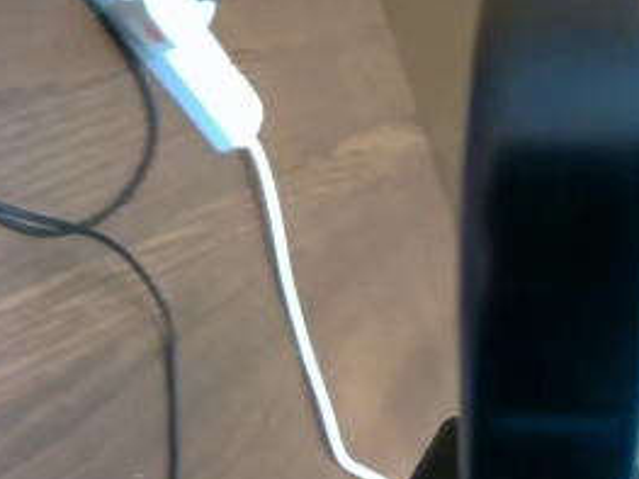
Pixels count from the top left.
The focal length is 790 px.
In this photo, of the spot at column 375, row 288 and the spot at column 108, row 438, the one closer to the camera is the spot at column 108, row 438.
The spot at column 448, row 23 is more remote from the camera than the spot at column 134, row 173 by thirty-nine centimetres.
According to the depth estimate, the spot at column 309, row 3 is eighty-eight centimetres from the camera.
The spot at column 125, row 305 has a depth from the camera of fifty-nine centimetres.
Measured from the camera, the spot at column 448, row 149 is one hundred six centimetres away.
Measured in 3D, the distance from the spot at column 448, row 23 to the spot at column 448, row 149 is seventeen centimetres.
